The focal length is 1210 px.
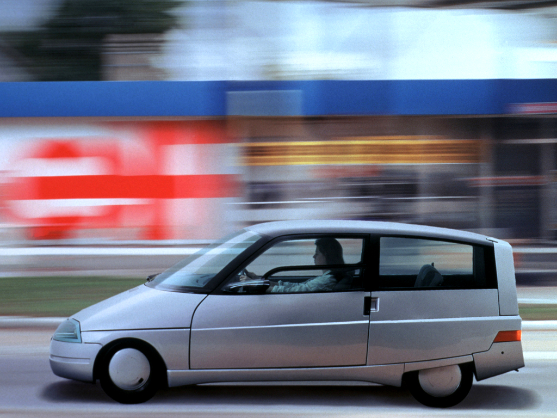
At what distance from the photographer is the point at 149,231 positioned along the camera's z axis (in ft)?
80.8

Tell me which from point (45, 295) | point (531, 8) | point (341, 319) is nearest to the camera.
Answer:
point (341, 319)

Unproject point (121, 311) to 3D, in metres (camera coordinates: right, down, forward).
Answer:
(-1.11, 0.72, 8.52)

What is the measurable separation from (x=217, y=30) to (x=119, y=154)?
3.46 meters

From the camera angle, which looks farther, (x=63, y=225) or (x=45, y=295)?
(x=63, y=225)

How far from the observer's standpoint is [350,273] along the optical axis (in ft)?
28.5

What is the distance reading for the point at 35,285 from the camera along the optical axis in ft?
62.8

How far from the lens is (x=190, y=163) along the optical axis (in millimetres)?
24812

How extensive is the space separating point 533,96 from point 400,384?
15.5 m

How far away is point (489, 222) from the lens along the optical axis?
2345 centimetres

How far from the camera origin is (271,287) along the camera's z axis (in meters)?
8.66

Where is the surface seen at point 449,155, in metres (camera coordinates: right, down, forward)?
(3.38, -1.06, 23.95)

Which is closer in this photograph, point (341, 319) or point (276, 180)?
point (341, 319)

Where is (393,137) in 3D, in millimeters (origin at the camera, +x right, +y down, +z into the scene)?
(2249, -1405, 23844)

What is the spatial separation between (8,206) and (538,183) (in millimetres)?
10505

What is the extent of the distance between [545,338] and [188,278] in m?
5.91

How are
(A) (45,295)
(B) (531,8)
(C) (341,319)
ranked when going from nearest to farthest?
(C) (341,319)
(A) (45,295)
(B) (531,8)

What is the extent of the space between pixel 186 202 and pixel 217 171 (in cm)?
89

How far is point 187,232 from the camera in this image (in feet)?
80.7

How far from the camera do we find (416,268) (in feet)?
31.6

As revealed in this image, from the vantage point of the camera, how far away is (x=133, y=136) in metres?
24.7

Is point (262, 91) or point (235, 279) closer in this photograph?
point (235, 279)

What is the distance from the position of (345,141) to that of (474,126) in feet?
8.37
